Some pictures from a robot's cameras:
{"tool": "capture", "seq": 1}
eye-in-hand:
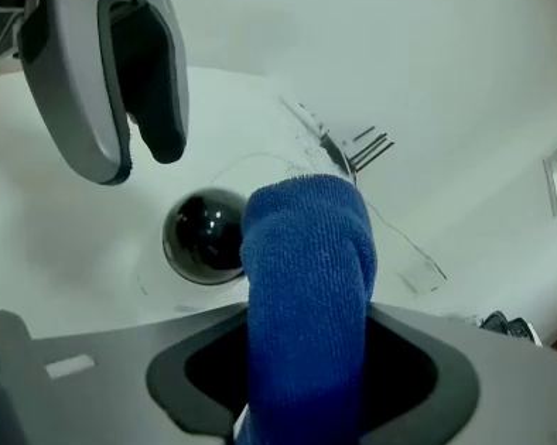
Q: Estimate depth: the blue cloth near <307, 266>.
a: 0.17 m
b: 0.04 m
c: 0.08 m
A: c
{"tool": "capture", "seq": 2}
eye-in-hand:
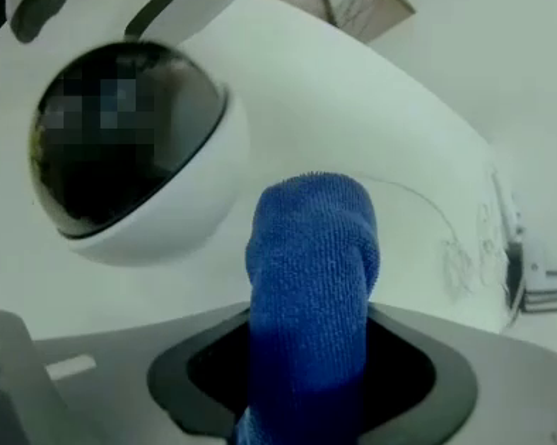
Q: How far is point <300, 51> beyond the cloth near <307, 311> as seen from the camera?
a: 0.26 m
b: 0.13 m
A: b
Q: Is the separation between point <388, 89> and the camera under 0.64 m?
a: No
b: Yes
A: b
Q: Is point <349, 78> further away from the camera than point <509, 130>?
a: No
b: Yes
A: a
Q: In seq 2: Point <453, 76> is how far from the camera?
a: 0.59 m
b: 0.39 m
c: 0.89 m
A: a
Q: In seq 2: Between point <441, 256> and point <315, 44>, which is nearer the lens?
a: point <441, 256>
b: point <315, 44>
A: b
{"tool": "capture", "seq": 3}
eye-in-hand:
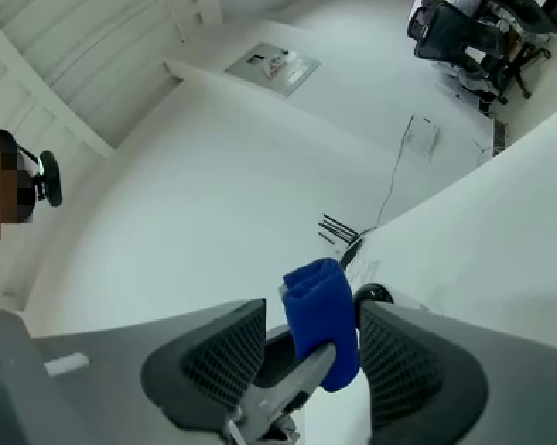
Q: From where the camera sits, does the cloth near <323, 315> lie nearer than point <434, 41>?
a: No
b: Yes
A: b
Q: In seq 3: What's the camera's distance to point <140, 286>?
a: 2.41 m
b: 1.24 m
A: b
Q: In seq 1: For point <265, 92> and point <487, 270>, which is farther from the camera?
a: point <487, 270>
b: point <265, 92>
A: a
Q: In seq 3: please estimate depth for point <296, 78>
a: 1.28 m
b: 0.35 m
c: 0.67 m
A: a
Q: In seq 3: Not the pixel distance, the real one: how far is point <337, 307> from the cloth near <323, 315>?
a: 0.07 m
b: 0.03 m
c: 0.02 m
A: c
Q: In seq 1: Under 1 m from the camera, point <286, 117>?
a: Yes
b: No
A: a
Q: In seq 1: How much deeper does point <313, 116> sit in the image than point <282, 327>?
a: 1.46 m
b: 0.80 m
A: b
